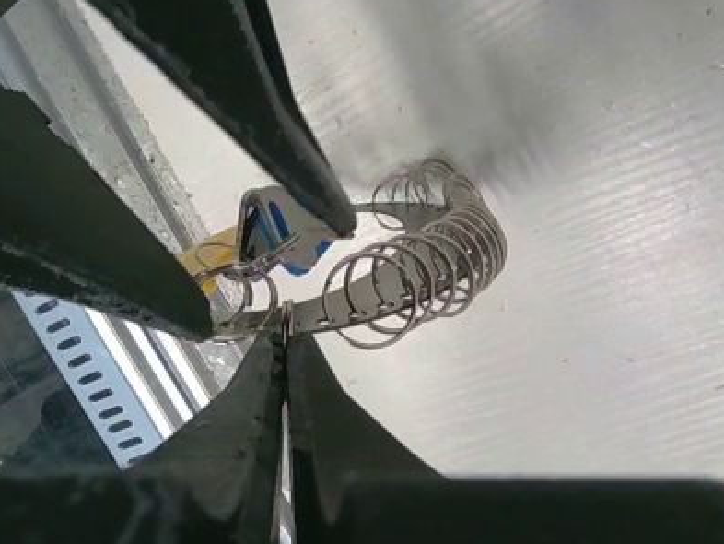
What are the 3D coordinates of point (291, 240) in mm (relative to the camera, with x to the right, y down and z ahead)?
(-19, -8, 189)

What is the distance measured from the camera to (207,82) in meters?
0.10

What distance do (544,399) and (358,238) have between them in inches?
4.04

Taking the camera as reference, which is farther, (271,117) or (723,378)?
(723,378)

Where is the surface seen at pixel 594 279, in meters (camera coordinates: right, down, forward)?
(0.089, 0.003, 0.285)

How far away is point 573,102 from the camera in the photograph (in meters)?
0.26

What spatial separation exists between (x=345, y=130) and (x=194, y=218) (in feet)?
0.28

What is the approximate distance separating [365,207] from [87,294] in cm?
17.6

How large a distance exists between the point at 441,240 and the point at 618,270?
0.400 feet

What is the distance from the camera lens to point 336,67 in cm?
28.0

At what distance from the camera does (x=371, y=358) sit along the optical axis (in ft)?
1.06

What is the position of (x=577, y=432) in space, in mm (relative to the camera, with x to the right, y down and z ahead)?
(89, 67, 310)

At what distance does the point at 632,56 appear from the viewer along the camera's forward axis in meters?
0.25

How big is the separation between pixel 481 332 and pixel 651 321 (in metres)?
0.06

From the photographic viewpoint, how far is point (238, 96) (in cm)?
10.8

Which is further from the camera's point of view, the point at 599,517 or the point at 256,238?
the point at 256,238

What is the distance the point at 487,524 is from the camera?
0.110 feet

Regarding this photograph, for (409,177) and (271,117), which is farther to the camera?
(409,177)

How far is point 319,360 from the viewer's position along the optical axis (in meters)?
0.12

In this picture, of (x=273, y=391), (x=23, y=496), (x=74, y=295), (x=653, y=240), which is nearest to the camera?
(x=23, y=496)

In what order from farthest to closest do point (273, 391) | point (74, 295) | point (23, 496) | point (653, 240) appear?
1. point (653, 240)
2. point (74, 295)
3. point (273, 391)
4. point (23, 496)

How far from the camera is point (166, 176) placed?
31.9 centimetres

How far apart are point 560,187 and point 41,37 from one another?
234 mm
